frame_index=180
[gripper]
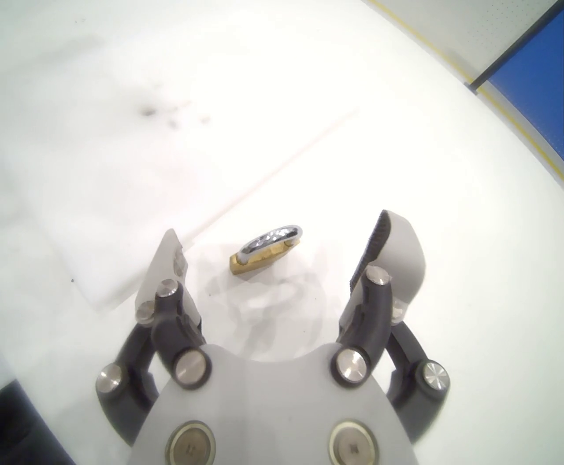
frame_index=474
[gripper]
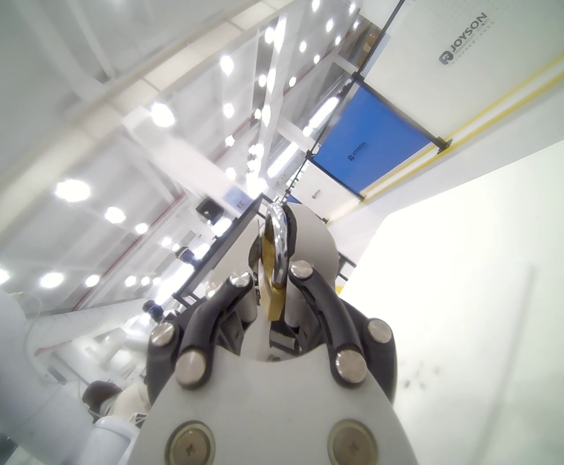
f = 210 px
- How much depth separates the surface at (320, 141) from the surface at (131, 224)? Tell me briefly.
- About 1.855 m further away.
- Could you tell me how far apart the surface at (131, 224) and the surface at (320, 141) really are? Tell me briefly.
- About 4.537 m, straight-line.
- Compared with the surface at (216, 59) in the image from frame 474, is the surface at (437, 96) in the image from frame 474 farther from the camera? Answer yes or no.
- No.
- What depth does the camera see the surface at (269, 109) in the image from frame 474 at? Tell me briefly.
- About 5.291 m.
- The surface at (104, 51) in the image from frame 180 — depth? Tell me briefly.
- 0.189 m.
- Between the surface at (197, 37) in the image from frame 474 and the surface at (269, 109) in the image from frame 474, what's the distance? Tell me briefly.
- The distance is about 2.380 m.
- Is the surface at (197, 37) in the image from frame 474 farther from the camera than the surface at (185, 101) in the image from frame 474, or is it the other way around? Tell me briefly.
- The surface at (185, 101) in the image from frame 474, it's more distant.
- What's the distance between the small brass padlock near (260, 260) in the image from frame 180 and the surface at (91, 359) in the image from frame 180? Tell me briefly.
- Around 0.115 m.
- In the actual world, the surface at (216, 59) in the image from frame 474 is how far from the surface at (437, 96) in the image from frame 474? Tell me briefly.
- I'd say 3.327 m.
